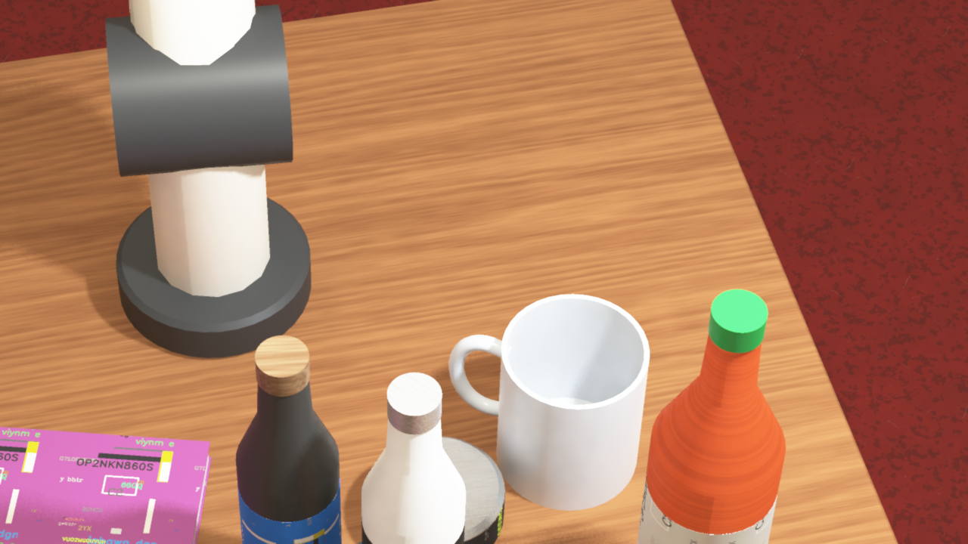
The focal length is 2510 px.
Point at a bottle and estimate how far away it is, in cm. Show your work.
Location: (717, 442)
Endpoints: (660, 412), (780, 428)
Size in the image = sqrt((780 - 660)^2 + (428 - 412)^2) = 121 px
True size: about 6.7 cm
Distance from the camera = focal length * true size / size in the image = 2510 * 6.7 / 121 = 139.0 cm
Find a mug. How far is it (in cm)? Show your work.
Location: (570, 371)
Endpoints: (523, 309), (617, 494)
Size in the image = sqrt((617 - 523)^2 + (494 - 309)^2) = 208 px
True size: about 13.7 cm
Distance from the camera = focal length * true size / size in the image = 2510 * 13.7 / 208 = 165.3 cm
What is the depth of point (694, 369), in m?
1.684
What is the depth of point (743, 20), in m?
2.885
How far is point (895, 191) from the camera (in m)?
2.714
